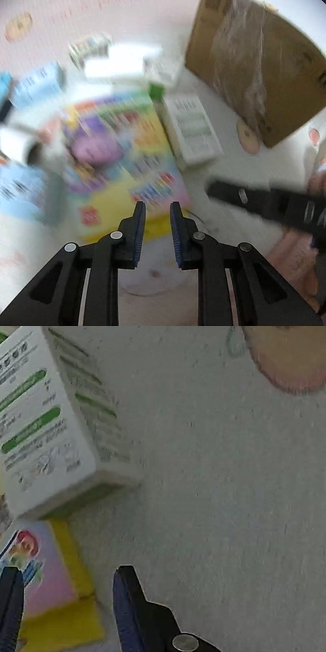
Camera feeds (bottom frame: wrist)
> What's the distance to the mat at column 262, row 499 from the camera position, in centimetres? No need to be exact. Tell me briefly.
Its depth is about 15 centimeters.
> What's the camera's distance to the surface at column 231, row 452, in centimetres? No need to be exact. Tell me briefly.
I'd say 15 centimeters.
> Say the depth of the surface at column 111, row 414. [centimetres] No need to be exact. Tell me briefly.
It's about 17 centimeters away.
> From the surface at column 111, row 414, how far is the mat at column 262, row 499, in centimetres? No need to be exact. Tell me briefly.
About 8 centimeters, straight-line.
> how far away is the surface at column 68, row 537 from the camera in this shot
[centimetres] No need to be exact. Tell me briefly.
It's 17 centimeters away.
